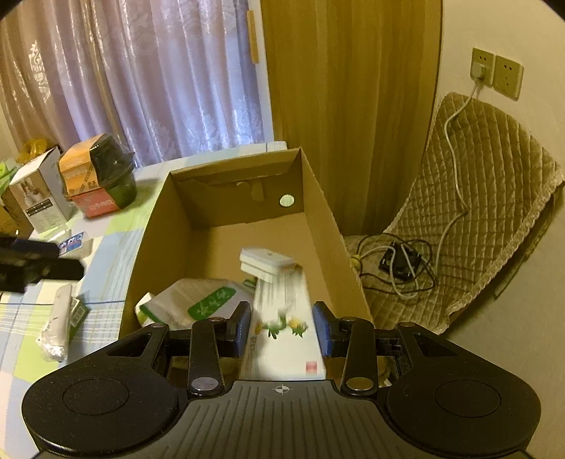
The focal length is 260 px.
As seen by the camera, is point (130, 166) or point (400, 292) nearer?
point (130, 166)

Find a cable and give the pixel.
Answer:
[464,207]

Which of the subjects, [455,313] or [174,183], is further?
[455,313]

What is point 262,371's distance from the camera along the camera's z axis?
0.109m

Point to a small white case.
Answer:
(268,263)

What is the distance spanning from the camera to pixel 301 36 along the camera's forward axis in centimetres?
48.3

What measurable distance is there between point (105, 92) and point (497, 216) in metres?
1.756

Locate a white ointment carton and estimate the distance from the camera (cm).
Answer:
(283, 339), 11.9 cm

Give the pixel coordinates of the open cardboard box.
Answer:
(148,247)

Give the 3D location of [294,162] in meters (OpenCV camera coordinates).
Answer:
(0.017, -0.125, 0.392)

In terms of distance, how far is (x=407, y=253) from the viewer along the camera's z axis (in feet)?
2.489

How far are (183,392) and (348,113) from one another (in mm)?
744

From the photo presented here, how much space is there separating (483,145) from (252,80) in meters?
1.209

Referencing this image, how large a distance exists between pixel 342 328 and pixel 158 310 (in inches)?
7.04

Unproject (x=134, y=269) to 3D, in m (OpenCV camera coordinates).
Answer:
(-0.152, 0.026, 0.240)

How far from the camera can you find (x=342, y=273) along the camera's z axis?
0.840ft

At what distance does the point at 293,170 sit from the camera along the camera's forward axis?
402mm

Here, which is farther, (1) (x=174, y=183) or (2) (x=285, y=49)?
(2) (x=285, y=49)

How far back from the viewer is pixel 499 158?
393 mm

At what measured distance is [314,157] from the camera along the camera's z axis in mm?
741

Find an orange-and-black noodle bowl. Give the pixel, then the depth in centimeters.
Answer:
(95, 180), 44.5 centimeters

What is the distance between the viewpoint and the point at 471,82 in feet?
1.458

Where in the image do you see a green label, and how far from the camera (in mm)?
(198,304), 234 mm
